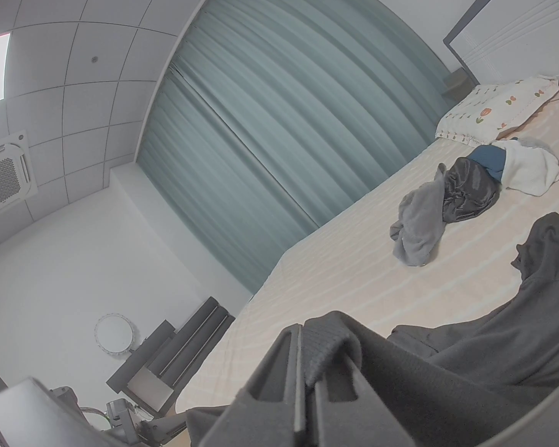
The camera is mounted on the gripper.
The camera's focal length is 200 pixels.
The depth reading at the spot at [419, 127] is 4 ft.
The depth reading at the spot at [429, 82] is 3 ft.
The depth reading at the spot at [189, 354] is 6 ft.
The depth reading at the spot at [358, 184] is 5 ft.
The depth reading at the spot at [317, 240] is 4 ft.
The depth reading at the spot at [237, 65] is 5 ft.
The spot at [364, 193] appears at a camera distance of 5 ft.
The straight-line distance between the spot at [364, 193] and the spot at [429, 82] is 3 ft.
